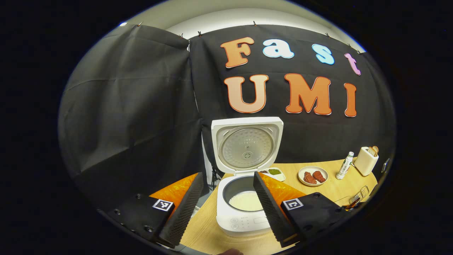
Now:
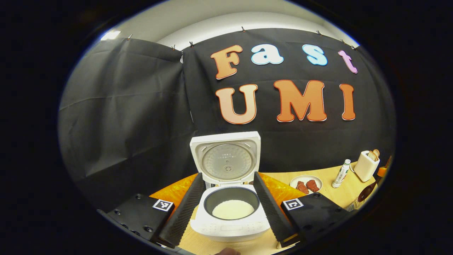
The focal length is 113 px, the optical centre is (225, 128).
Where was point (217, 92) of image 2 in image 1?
[226, 81]
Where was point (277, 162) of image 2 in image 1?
[284, 153]
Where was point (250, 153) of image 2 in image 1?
[272, 138]
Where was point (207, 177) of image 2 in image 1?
[223, 165]
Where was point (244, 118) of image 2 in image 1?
[252, 107]
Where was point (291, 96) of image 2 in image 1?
[300, 89]
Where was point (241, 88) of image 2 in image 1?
[252, 78]
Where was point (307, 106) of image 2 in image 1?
[314, 99]
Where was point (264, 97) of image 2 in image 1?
[274, 88]
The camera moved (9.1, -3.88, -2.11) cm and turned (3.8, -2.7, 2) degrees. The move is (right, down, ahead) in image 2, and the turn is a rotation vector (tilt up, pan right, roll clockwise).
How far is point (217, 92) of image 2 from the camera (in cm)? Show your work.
Same point in image 1: (226, 81)
Lens distortion: too large to triangulate
Depth by eye ≈ 84.9 cm
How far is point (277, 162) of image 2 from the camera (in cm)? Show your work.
Same point in image 1: (284, 153)
Lens distortion: too large to triangulate
Depth by eye ≈ 71.3 cm
